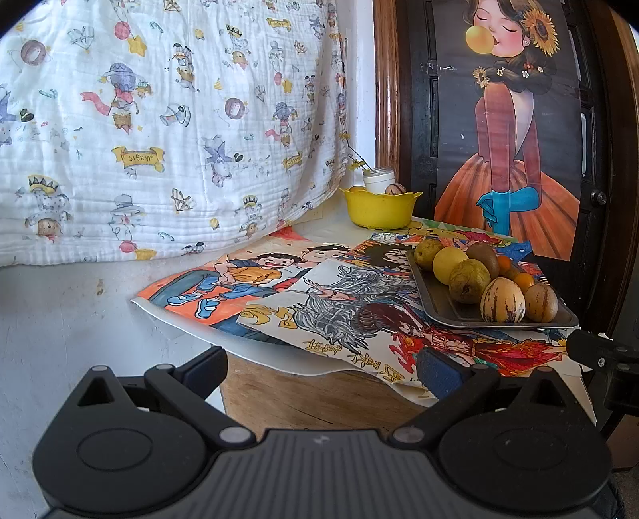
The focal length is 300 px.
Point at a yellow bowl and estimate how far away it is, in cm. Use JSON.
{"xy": [371, 211], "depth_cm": 70.4}
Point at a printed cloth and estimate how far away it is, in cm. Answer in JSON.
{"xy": [160, 128], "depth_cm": 28.2}
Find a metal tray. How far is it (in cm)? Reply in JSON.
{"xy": [467, 312], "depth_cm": 31.3}
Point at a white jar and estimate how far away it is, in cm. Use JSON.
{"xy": [378, 179], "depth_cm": 69.3}
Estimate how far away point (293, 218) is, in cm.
58.8
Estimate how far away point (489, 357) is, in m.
0.231
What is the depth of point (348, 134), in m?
0.805
